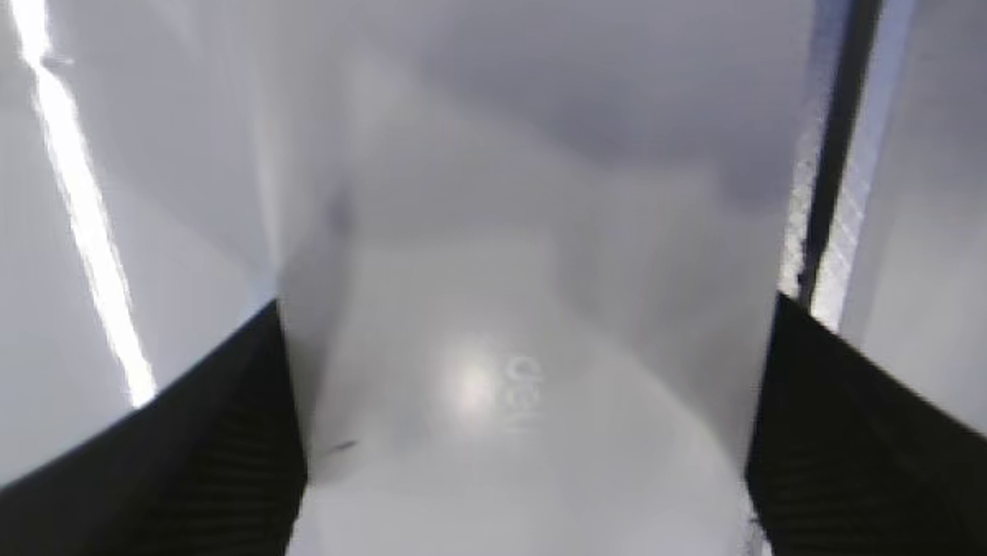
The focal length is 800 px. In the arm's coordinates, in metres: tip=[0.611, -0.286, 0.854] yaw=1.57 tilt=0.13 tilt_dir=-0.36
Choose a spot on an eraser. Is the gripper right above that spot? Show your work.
Eraser: at (528, 185)
Spot straight below the gripper: (522, 339)
Gap right in the picture: about 0.001 m
Gap up in the picture: about 0.036 m
Picture right, in the arm's axes = (cos(yaw), sin(yaw)) = (cos(1.57), sin(1.57)) = (0.001, 1.000)
Picture up, in the arm's axes = (-sin(yaw), cos(yaw)) = (-1.000, 0.001)
Move = gap right * picture right + gap up * picture up = 0.001 * (0.001, 1.000) + 0.036 * (-1.000, 0.001) = (-0.036, 0.001) m
Goal = tip + move = (0.611, -0.286) + (-0.036, 0.001) = (0.575, -0.285) m
Distance to move = sqrt((-0.036)^2 + 0.001^2) = 0.036 m
Lined up (within 0.02 m)? 0.036 >= 0.02, so no
